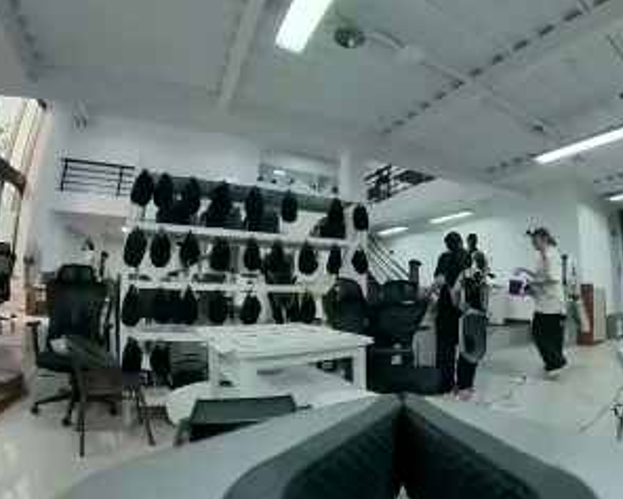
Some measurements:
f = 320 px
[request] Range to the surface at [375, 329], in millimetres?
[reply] roughly 2225 mm
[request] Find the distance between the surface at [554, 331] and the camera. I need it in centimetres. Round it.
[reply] roughly 259 cm
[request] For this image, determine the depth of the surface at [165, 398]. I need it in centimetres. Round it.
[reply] roughly 227 cm
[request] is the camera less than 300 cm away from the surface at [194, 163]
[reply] no
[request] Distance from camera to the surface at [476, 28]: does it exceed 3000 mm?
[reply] no
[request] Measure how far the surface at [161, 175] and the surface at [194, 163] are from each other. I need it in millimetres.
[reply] roughly 4978 mm
